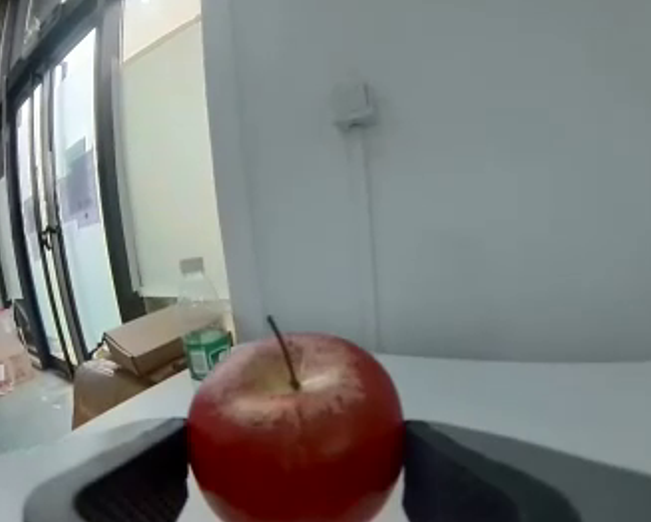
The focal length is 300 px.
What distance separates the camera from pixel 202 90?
105.1 cm

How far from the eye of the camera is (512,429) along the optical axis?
0.30 m

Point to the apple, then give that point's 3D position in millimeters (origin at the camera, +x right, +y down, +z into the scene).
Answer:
[295,435], at (-7, 43, 67)

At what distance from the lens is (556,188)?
0.49 m

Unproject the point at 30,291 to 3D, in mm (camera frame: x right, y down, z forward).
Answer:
(-2412, 245, 1810)

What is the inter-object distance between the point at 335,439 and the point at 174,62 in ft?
4.99

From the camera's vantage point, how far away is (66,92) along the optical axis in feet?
4.45

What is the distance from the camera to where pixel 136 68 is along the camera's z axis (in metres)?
1.17

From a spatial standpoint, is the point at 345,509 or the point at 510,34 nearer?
the point at 345,509

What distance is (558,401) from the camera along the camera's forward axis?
0.34 metres

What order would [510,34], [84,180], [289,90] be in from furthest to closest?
[84,180], [289,90], [510,34]

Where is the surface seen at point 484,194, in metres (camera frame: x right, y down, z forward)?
(0.301, -0.125, 0.533)

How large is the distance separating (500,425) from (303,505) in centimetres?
36.3

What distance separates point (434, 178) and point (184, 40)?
124.5 centimetres

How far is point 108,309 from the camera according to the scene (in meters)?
1.47

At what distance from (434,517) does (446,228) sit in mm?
554

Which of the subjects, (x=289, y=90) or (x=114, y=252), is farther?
(x=114, y=252)

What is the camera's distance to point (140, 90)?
117.3 cm
